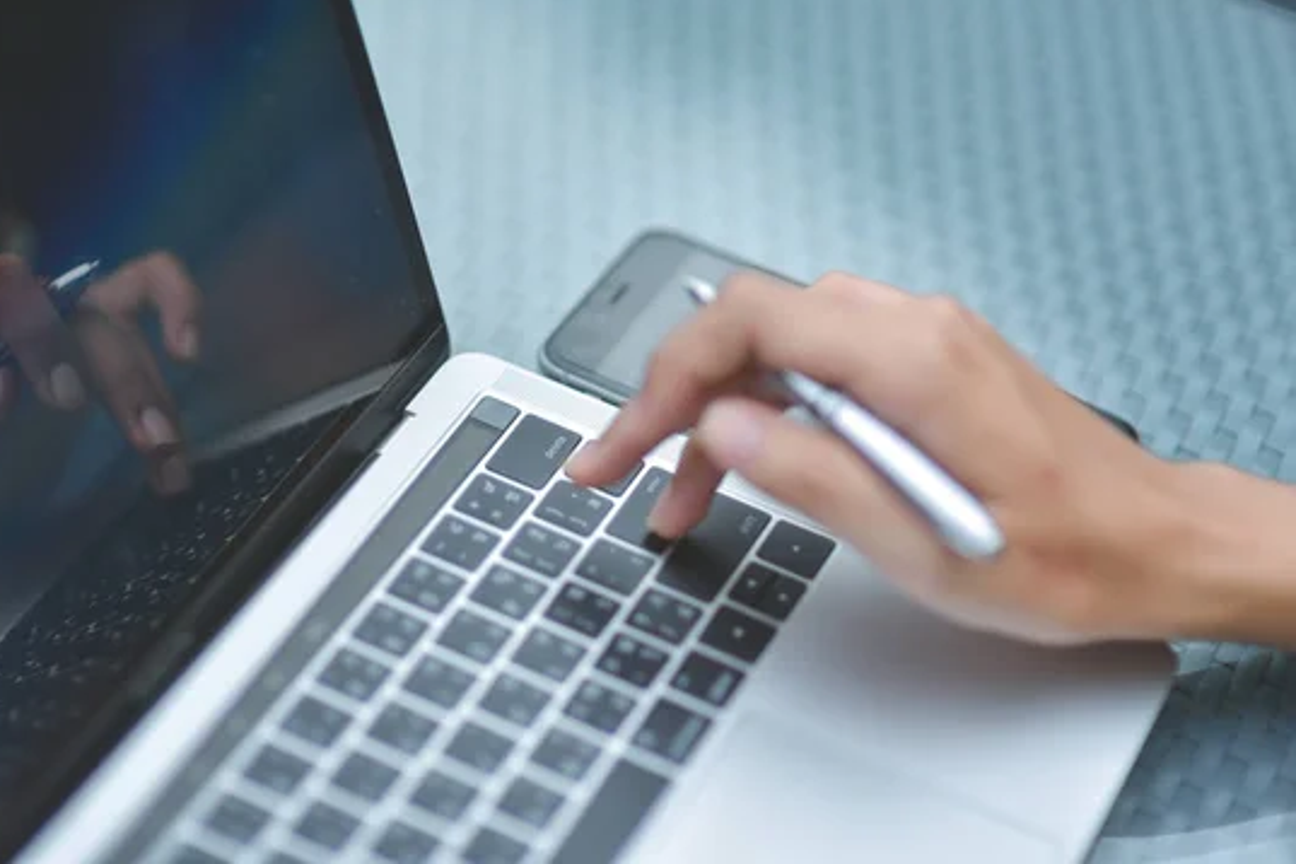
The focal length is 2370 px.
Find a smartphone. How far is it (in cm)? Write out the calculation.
Pixel: (650, 317)
Edge pixels: (568, 317), (1137, 433)
Size in the image = sqrt((1137 - 568)**2 + (433 - 317)**2) = 581 px
Actual size ~ 13.0 cm
Distance from the camera = focal length * actual size / size in the image = 2370 * 13.0 / 581 = 53.0 cm
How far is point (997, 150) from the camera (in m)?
0.563
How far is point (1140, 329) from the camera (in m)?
0.528
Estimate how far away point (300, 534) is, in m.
0.466
